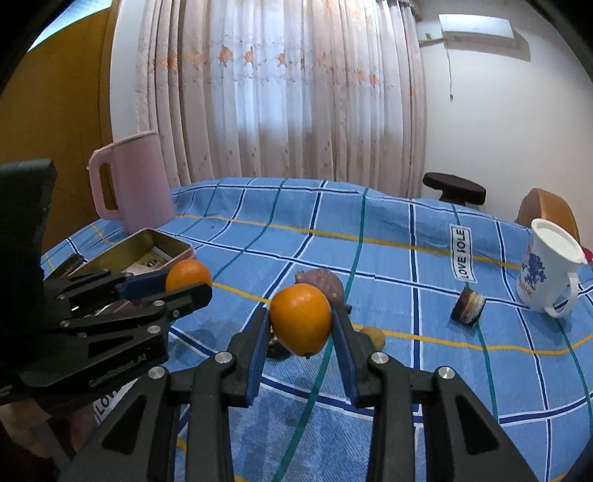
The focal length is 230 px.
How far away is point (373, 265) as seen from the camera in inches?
10.89

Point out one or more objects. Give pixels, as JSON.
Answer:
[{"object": "small yellowish fruit", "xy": [374, 336]}, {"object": "white printed mug", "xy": [549, 271]}]

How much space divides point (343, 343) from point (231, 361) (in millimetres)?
44

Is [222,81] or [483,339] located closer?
[483,339]

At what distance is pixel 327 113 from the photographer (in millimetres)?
1216

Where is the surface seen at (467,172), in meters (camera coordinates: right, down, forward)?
(1.713, -0.843, 1.738)

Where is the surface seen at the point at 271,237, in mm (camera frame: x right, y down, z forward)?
(-43, -28, 351)

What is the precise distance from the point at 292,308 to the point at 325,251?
0.206 m

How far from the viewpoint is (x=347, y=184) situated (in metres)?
0.379

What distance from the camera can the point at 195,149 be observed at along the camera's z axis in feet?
3.065

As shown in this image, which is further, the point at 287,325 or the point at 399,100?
the point at 399,100

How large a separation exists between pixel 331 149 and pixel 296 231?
1.153 metres

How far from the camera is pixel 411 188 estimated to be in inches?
81.78

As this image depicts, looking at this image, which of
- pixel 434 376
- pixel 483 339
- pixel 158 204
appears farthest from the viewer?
pixel 158 204

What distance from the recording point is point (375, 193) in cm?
34.8

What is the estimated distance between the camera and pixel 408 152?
184.2 cm

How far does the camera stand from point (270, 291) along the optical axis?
0.242 m

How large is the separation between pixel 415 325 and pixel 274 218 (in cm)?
28.1
